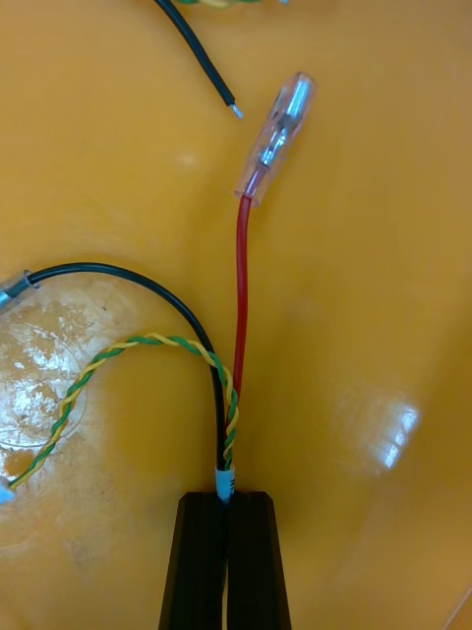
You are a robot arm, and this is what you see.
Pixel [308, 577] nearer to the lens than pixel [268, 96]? no
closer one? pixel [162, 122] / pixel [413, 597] pixel [162, 122]
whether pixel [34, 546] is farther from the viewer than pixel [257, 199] yes
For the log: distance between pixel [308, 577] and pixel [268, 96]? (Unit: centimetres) approx. 12 cm
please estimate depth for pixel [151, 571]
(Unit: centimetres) approx. 10 cm
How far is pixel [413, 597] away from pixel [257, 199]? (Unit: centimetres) approx. 12 cm
